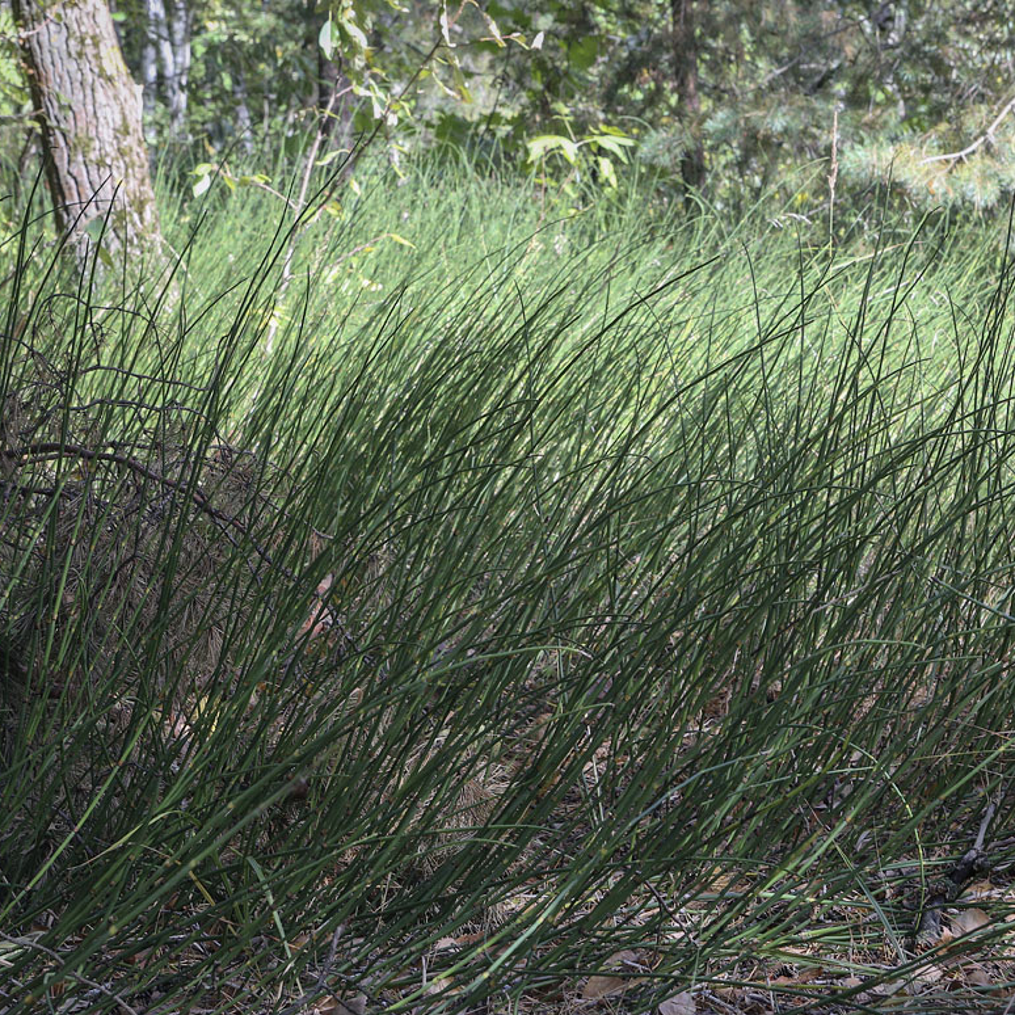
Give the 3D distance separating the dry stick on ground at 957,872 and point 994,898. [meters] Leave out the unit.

0.04

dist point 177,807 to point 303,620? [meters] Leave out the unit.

0.21

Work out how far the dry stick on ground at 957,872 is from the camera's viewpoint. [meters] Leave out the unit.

1.47

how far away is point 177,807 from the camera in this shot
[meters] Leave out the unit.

1.33

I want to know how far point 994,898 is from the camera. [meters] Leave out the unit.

1.45

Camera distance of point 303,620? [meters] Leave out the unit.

1.45

